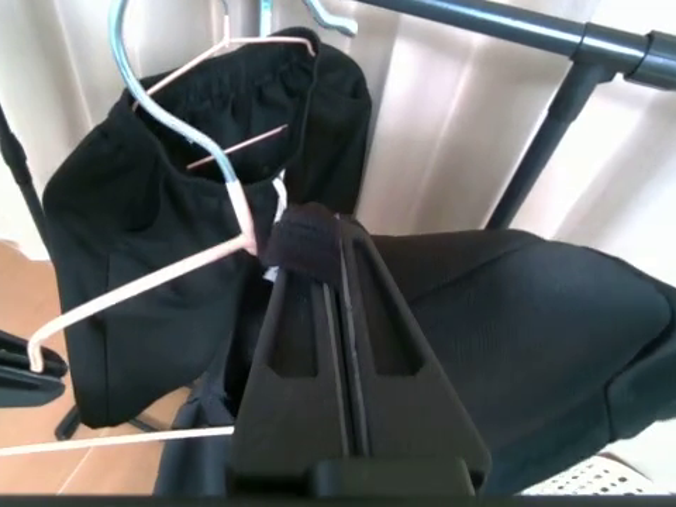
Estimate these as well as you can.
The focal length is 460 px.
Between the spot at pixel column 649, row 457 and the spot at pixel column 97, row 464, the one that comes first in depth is the spot at pixel column 649, row 457.
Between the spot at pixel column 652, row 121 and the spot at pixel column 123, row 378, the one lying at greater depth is the spot at pixel column 123, row 378.
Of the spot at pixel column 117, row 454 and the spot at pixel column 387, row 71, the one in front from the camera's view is the spot at pixel column 387, row 71.
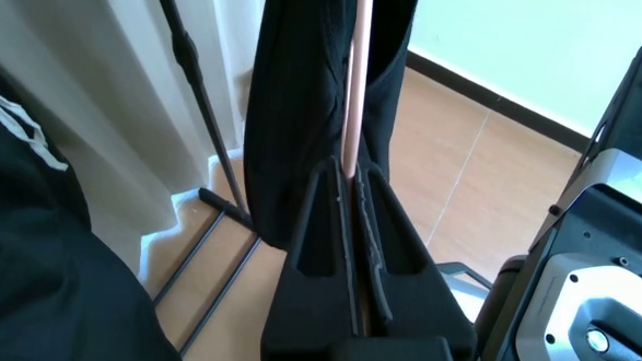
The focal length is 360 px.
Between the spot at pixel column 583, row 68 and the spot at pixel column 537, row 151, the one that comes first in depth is the spot at pixel column 583, row 68.
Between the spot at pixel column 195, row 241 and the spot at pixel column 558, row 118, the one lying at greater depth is the spot at pixel column 558, row 118.
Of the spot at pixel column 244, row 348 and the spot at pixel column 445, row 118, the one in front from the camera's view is the spot at pixel column 244, row 348.
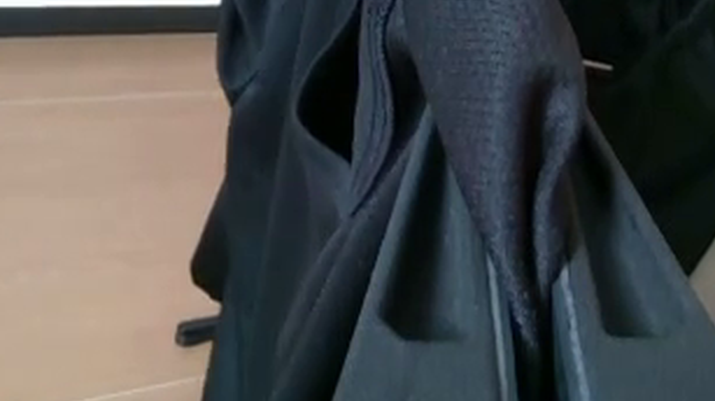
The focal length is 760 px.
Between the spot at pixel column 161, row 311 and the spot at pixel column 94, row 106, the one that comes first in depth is the spot at pixel column 161, row 311.
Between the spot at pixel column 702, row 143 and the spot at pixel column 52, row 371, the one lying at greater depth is the spot at pixel column 52, row 371.
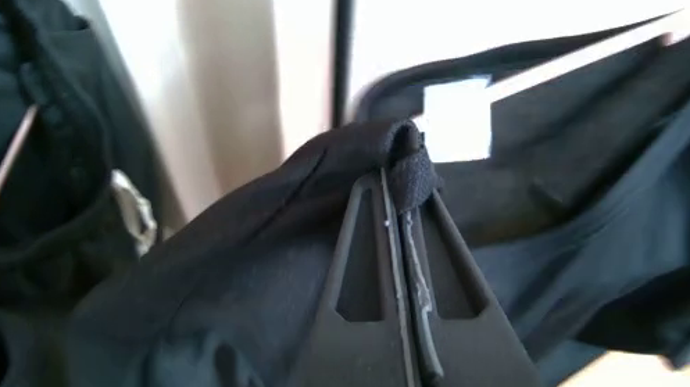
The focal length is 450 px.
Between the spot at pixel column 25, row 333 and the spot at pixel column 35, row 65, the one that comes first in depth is the spot at pixel column 25, row 333.
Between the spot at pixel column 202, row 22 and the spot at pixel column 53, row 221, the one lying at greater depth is the spot at pixel column 202, row 22.
